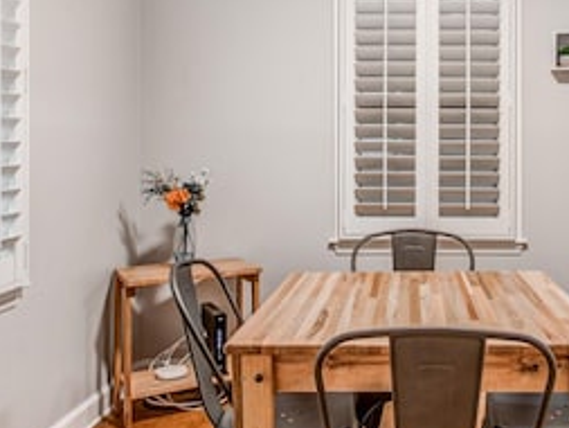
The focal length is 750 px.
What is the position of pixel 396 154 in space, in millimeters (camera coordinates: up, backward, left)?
(306, -3777, -581)

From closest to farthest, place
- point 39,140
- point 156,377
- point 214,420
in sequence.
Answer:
point 214,420, point 39,140, point 156,377

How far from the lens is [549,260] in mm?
3696

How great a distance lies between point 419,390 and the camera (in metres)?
1.46

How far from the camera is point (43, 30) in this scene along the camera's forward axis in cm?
304

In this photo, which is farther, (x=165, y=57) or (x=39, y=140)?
(x=165, y=57)

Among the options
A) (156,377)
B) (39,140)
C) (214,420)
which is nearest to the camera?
(214,420)

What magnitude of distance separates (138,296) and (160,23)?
1390mm

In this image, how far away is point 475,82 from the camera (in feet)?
12.0

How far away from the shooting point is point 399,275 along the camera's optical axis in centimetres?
274

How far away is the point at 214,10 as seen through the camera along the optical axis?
393cm

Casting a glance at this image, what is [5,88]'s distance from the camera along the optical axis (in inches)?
107

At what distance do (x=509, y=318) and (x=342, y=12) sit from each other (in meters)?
2.23

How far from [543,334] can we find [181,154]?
8.44ft

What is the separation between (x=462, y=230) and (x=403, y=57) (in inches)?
37.0

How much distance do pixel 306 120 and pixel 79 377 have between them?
156 cm

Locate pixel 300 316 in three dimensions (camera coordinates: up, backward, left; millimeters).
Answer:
(-279, -2127, -54)

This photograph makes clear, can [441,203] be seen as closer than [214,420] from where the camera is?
No

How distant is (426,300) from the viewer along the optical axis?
231cm

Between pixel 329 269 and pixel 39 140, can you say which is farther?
pixel 329 269

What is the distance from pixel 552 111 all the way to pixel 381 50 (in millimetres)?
935

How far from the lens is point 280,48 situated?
3.88 metres

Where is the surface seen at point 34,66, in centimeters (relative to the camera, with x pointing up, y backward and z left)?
(56, -297, 91)
